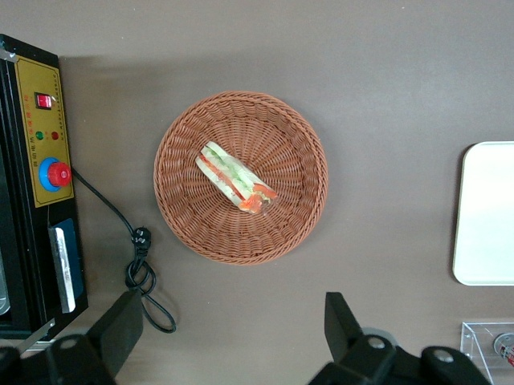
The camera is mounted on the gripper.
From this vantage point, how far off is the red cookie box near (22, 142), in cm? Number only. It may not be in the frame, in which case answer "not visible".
not visible

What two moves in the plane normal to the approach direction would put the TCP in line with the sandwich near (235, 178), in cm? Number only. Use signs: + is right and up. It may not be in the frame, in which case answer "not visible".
-2.1, +2.9

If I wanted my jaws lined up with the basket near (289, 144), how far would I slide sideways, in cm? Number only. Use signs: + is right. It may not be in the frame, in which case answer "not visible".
+6.7

